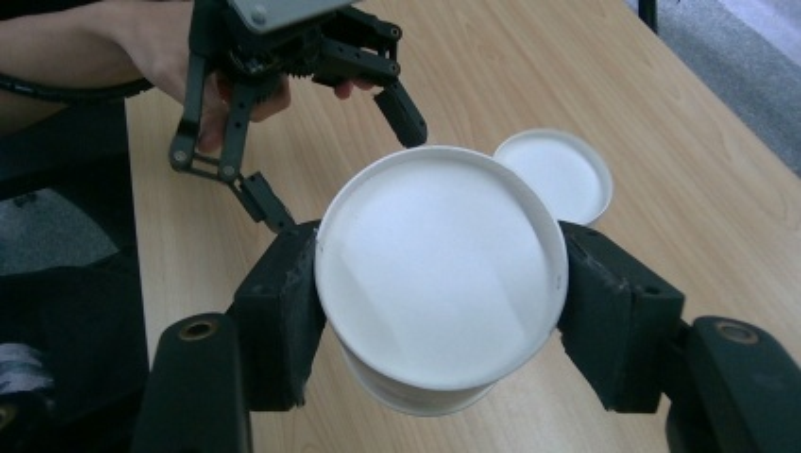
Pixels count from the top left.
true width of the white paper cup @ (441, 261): 5.0 centimetres
